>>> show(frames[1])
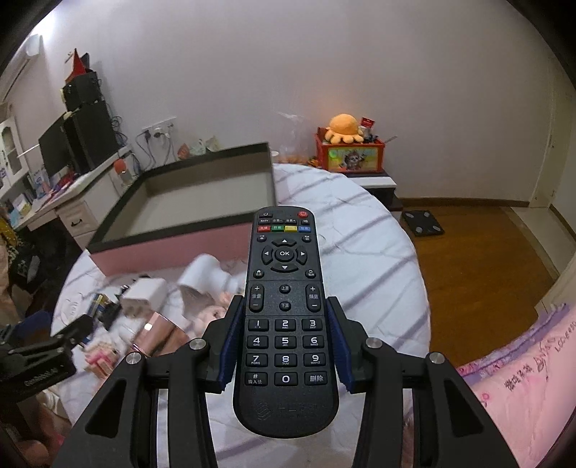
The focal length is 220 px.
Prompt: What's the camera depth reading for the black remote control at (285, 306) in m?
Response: I'd say 0.110 m.

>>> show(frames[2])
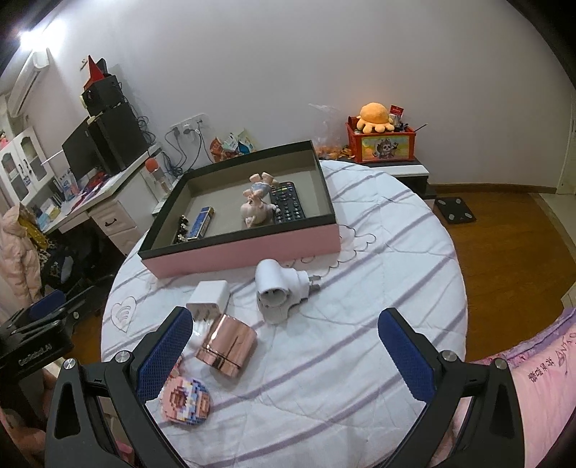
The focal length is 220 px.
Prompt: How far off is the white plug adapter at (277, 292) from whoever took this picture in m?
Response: I'd estimate 0.214 m.

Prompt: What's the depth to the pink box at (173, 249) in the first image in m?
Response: Roughly 0.240 m.

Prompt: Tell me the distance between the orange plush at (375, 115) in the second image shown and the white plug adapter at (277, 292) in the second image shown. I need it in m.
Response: I get 1.017 m.

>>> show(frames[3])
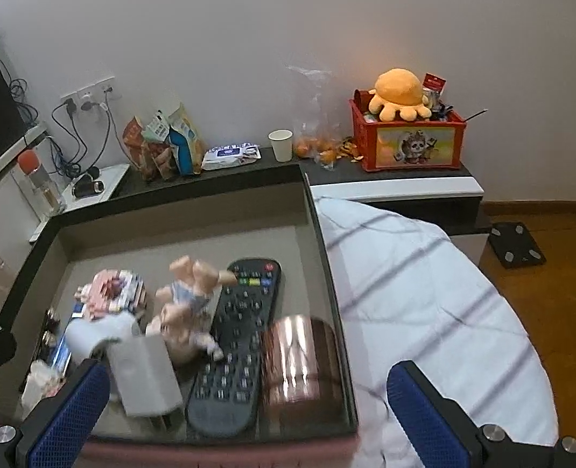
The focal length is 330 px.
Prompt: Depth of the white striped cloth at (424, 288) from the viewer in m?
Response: Around 0.251 m.

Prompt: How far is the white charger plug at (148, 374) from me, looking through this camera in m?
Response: Around 0.172 m.

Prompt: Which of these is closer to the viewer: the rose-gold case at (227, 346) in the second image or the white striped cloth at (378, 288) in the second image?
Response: The rose-gold case, I think.

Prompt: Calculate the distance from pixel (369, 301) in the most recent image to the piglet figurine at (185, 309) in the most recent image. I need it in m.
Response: Somewhere around 0.138 m.

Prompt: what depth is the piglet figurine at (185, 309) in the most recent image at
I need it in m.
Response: 0.196 m, roughly.

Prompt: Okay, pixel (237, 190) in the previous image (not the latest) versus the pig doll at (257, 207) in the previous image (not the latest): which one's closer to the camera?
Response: The pig doll at (257, 207) in the previous image (not the latest) is nearer.

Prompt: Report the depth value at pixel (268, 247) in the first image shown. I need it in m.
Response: Maybe 0.136 m.

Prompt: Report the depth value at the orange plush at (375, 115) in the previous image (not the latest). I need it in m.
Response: It's roughly 0.849 m from the lens.

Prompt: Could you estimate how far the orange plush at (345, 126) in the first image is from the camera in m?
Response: 0.921 m, roughly.

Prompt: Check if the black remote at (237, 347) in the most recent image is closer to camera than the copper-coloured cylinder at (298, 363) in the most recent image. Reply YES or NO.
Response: NO

